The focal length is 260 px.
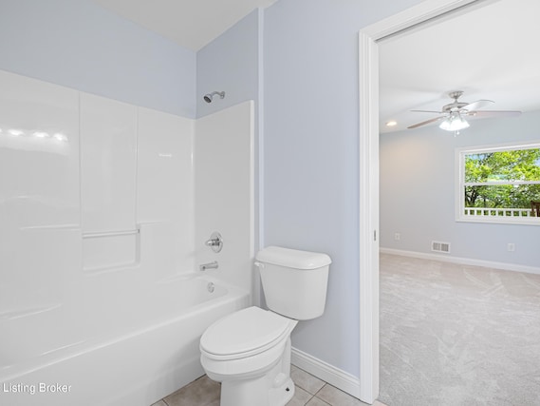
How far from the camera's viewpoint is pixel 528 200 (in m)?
3.94

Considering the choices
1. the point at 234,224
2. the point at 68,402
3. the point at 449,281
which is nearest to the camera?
the point at 68,402

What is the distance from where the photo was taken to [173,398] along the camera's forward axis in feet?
4.62

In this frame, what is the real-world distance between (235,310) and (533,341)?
2247mm

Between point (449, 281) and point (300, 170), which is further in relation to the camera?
point (449, 281)

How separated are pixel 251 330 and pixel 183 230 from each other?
4.18 feet

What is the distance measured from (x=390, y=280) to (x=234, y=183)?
2.65 metres

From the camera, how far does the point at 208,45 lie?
2.28 m

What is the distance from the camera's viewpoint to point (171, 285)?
6.89 feet

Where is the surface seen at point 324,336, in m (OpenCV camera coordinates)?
(0.33, 0.80, 1.58)

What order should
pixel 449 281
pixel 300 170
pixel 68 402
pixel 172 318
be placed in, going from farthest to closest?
pixel 449 281, pixel 300 170, pixel 172 318, pixel 68 402

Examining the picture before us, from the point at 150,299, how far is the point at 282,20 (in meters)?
2.23

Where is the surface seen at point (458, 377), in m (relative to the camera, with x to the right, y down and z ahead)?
(1.14, 1.05, 1.59)

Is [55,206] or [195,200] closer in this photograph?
[55,206]

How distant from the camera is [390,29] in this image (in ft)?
4.25

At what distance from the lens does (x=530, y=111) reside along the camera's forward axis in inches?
147

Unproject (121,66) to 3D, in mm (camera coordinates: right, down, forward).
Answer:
(-1128, -1041, 1991)

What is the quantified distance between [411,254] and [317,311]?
4.11m

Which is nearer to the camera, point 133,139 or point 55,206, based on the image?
point 55,206

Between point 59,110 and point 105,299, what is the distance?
4.23ft

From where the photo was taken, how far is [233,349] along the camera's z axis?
1115 mm

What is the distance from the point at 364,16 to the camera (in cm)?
139

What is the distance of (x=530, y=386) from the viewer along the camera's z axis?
1.52 metres
